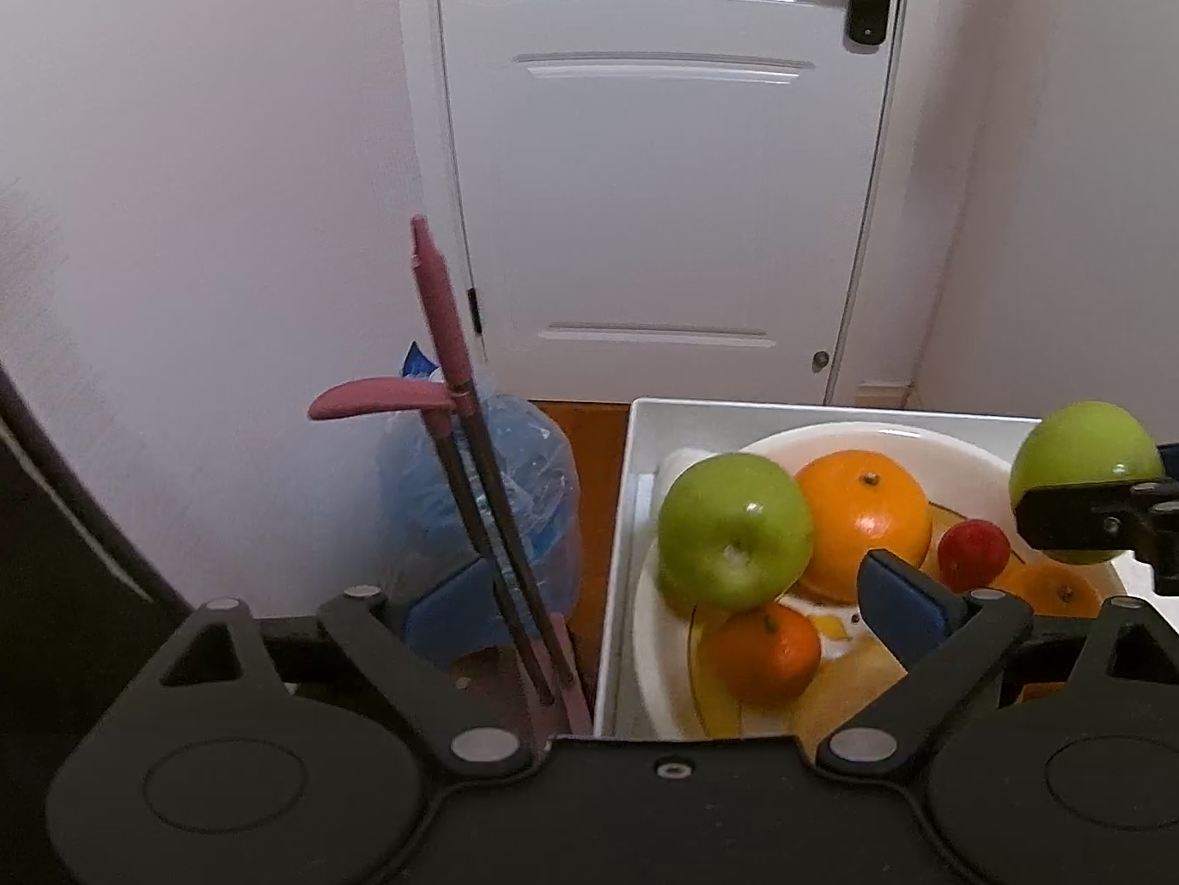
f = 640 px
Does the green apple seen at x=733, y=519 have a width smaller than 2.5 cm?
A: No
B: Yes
A
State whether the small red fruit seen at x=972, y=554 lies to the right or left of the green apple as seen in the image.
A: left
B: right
B
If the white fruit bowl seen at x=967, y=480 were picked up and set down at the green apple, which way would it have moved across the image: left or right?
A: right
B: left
B
